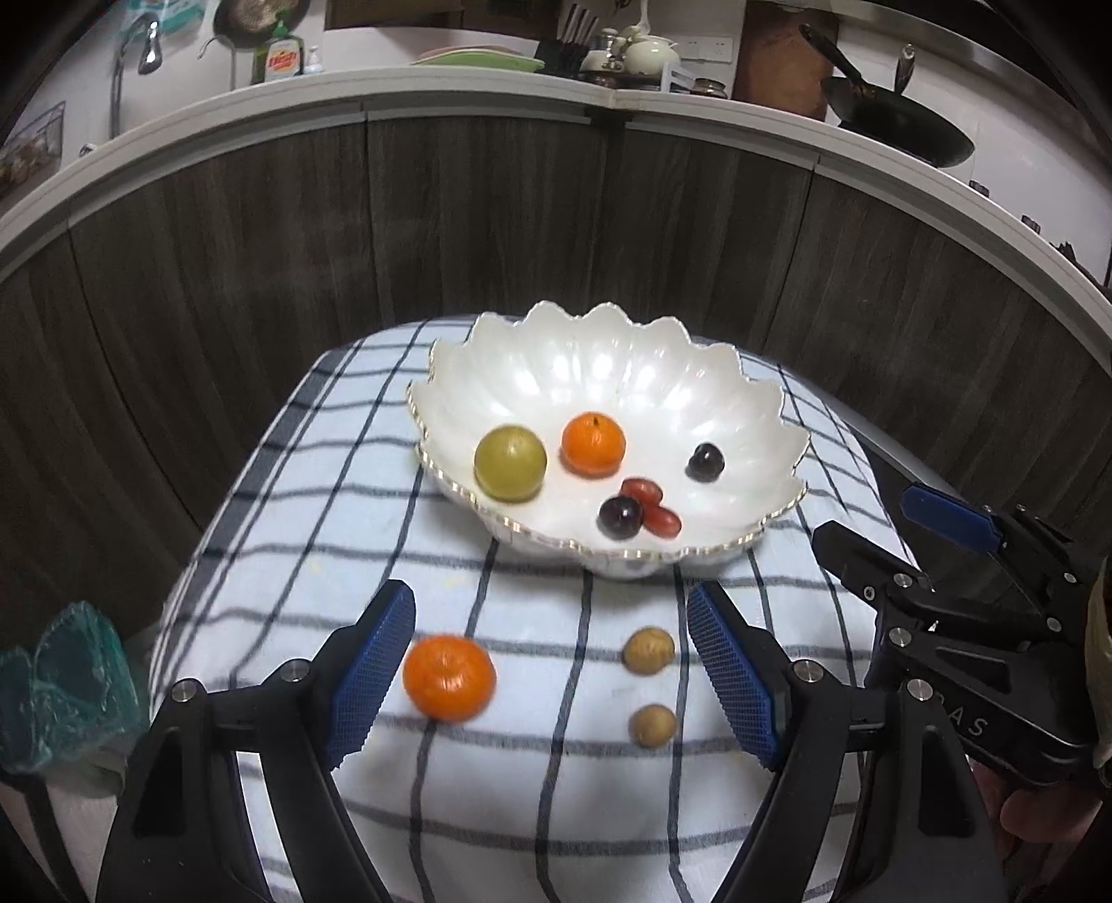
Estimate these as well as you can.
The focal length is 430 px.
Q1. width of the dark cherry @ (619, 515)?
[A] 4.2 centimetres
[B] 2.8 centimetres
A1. [B] 2.8 centimetres

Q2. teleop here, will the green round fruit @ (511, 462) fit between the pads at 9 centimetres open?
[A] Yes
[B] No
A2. [A] Yes

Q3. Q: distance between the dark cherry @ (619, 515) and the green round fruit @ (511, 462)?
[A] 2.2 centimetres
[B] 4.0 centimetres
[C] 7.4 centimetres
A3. [C] 7.4 centimetres

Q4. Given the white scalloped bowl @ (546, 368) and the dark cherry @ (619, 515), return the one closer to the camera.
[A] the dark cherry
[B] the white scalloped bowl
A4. [A] the dark cherry

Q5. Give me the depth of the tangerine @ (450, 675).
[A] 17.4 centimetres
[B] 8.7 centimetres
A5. [A] 17.4 centimetres

